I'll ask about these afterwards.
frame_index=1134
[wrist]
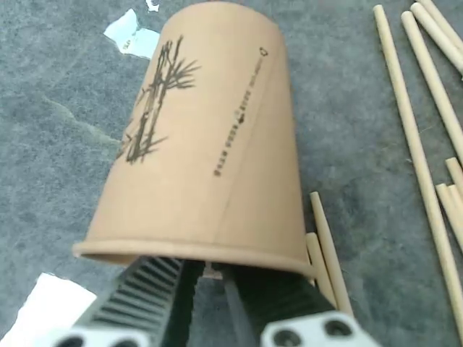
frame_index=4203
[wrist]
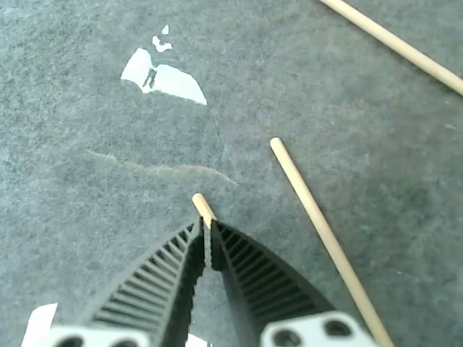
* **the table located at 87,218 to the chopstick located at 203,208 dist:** 0.059 metres
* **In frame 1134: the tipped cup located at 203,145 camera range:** 0.089 metres
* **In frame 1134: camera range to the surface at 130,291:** 0.087 metres
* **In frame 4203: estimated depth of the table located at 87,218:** 0.165 metres
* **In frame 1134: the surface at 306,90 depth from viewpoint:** 0.180 metres
